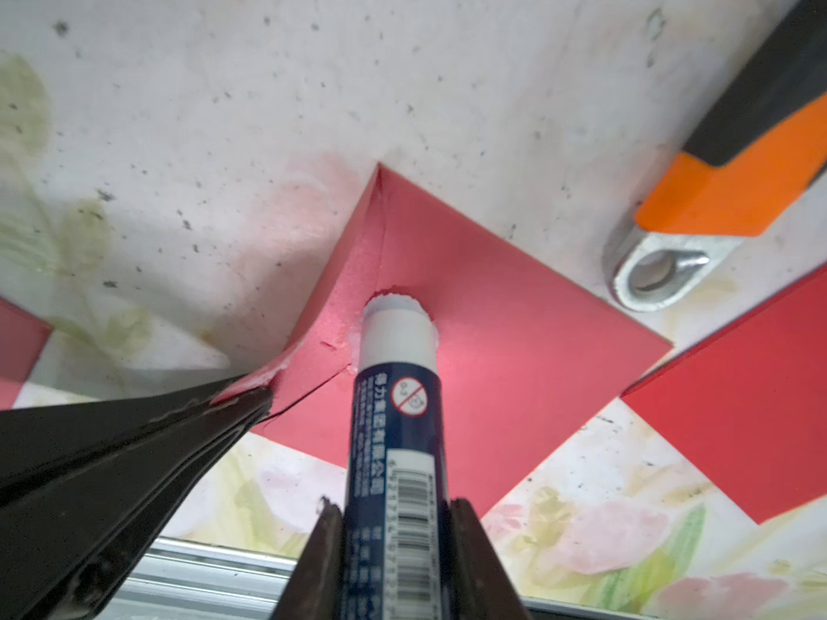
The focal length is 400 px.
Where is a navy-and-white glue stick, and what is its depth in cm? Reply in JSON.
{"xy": [397, 605], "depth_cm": 7.1}
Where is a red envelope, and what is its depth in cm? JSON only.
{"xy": [542, 353], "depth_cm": 13.3}
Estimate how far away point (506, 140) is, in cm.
9.9
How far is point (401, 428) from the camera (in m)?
0.09
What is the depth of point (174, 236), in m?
0.12
